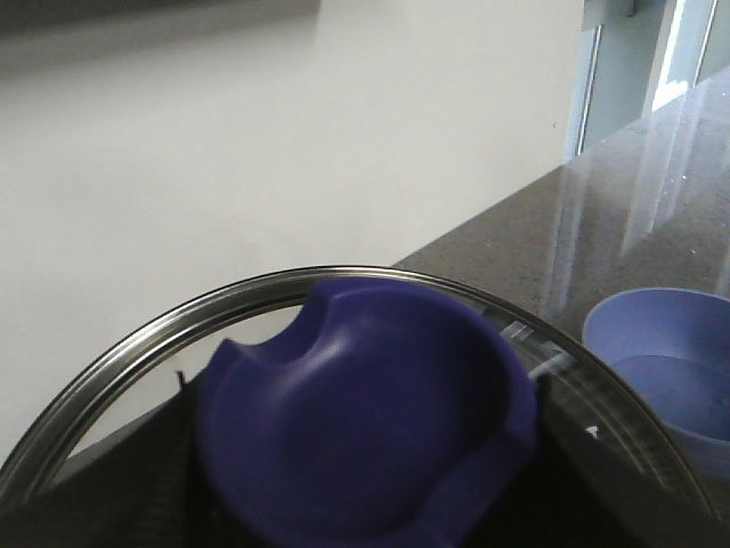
which one is more distant point <120, 373> or point <39, 34>
a. point <39, 34>
b. point <120, 373>

a.

what is distance of point <221, 393> to the camera
a. 100 millimeters
b. 232 millimeters
c. 353 millimeters
d. 152 millimeters

a.

Estimate depth: point <19, 420>.
a. 209 millimeters
b. 686 millimeters
c. 379 millimeters
d. 1242 millimeters

c.

How much distance separates the camera from point <706, 118>?
a. 440 millimeters
b. 904 millimeters
c. 214 millimeters

b.

